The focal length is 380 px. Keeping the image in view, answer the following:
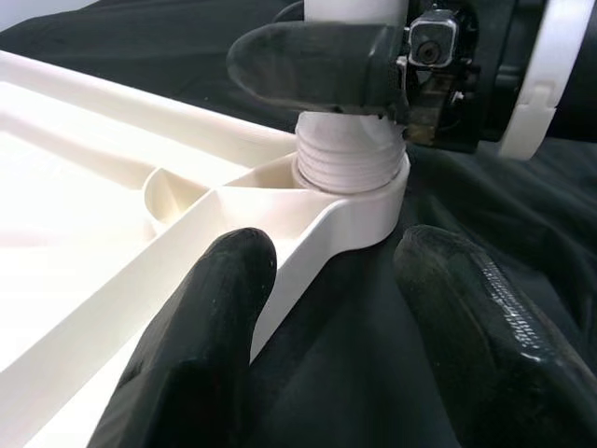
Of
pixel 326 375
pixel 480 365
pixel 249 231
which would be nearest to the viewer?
pixel 480 365

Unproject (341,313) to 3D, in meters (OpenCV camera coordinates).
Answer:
(0.020, 0.041, 0.173)

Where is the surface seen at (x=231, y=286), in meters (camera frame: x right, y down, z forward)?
(-0.013, 0.012, 0.071)

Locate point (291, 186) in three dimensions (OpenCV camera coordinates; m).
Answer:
(-0.004, -0.018, 0.189)

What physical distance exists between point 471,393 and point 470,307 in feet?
0.048

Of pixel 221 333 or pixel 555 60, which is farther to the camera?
pixel 555 60

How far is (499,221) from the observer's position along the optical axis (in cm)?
20.3

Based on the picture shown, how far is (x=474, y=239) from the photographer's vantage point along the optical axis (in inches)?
7.93

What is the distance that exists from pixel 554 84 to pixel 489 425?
0.283ft

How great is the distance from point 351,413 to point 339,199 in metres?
0.087

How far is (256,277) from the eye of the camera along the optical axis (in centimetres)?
8.1

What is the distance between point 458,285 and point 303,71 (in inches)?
2.74

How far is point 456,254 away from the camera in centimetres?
7.3

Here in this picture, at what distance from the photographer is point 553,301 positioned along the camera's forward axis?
0.172 meters

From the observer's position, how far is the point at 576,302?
0.169 meters

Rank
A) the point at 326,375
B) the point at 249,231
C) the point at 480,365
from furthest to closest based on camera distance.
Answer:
the point at 326,375, the point at 249,231, the point at 480,365

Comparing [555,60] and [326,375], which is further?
[326,375]

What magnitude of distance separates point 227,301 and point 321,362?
0.102 m

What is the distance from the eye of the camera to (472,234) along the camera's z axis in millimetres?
203

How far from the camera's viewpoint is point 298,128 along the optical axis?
0.166m

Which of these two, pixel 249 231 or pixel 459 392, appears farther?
pixel 249 231

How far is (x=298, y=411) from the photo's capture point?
144 millimetres

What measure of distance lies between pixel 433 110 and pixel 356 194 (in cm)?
6.3
